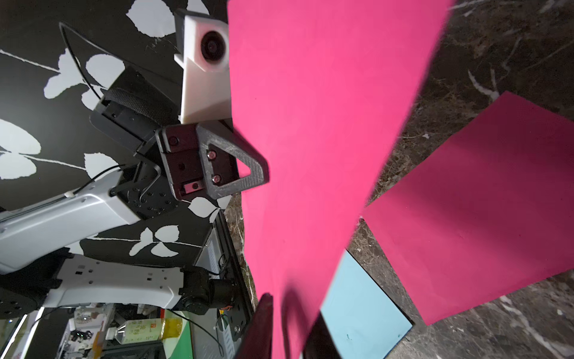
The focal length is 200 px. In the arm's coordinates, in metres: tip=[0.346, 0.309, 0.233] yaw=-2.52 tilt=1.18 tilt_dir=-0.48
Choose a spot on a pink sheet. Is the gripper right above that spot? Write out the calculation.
Pink sheet: pixel (471, 226)
Spot straight below the gripper: (285, 299)
Error right in the picture ≈ 0.060 m
Error up in the picture ≈ 0.068 m
Picture right, in the arm's axes = (cos(yaw), sin(yaw)) = (cos(-2.52), sin(-2.52)) = (-0.813, -0.582)
Picture up, in the arm's axes = (-sin(yaw), cos(yaw)) = (0.582, -0.813)
Move = error right × picture right + error up × picture up = 0.060 × (-0.813, -0.582) + 0.068 × (0.582, -0.813) = (-0.009, -0.090) m
New position = tip + move = (0.346, 0.309) + (-0.009, -0.090) = (0.337, 0.219) m
Distance to move = √((-0.009)² + (-0.090)²) = 0.090 m
Lined up (within 0.02 m)? 0.090 ≥ 0.02, so no
